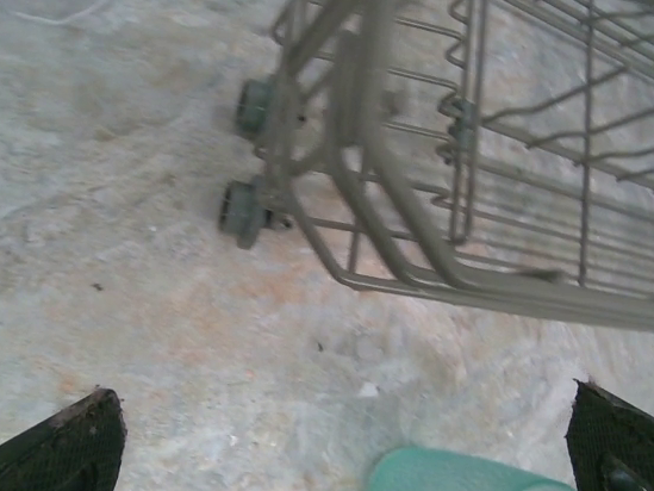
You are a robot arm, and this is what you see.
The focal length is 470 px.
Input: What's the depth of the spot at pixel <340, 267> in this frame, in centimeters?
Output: ~26.4 centimeters.
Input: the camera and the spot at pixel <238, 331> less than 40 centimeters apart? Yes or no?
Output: Yes.
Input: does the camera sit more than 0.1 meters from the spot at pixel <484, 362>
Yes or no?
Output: Yes.
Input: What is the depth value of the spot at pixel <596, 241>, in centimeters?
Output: ~35.6 centimeters.
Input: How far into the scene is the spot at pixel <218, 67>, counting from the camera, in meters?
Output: ~0.248 meters.
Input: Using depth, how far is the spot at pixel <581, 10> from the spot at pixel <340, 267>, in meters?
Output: ~0.309 meters.
